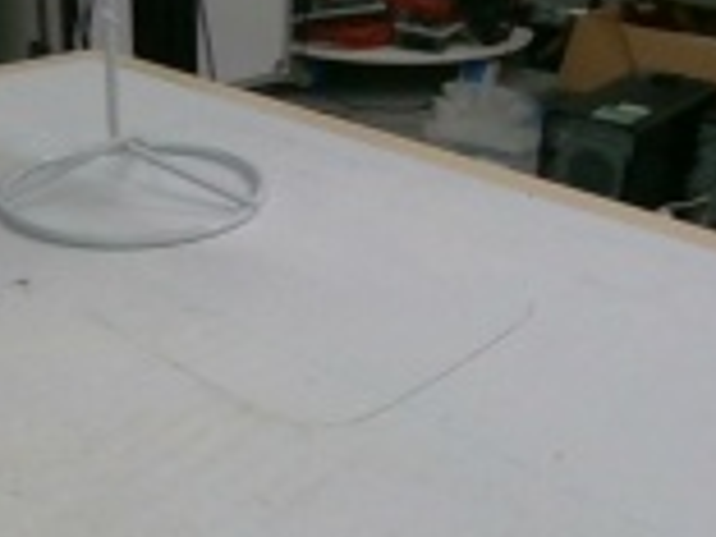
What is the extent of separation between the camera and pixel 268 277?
426 mm

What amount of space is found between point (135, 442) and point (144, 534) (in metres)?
0.045

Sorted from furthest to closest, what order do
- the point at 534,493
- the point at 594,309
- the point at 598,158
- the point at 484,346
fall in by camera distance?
the point at 598,158 → the point at 594,309 → the point at 484,346 → the point at 534,493

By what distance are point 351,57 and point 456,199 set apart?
8.693 feet

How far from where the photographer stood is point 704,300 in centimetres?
42.4

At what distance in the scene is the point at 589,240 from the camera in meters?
0.478

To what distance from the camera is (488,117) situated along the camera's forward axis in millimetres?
2990

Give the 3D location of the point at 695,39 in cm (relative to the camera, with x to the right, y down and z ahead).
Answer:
(79.8, -54.9, 243.7)

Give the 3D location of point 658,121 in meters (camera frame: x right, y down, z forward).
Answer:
(0.497, -0.247, 1.705)

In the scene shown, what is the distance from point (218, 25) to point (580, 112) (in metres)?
1.263

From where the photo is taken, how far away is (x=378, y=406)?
0.341 m

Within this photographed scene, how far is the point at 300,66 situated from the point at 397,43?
0.318 meters

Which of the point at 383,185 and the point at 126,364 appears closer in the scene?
the point at 126,364

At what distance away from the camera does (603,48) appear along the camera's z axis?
2.682 metres

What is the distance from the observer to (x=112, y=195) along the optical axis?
0.505 m

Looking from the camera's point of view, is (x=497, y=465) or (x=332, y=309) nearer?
(x=497, y=465)

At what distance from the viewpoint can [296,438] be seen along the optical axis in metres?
0.322

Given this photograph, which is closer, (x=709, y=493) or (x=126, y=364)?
(x=709, y=493)

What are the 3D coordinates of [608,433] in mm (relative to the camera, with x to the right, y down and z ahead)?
(80, 53, 334)

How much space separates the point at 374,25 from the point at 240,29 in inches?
25.37

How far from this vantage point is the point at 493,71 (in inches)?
128.26

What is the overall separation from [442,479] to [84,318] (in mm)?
159

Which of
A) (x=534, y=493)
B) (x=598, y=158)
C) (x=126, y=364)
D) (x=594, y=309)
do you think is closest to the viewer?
(x=534, y=493)
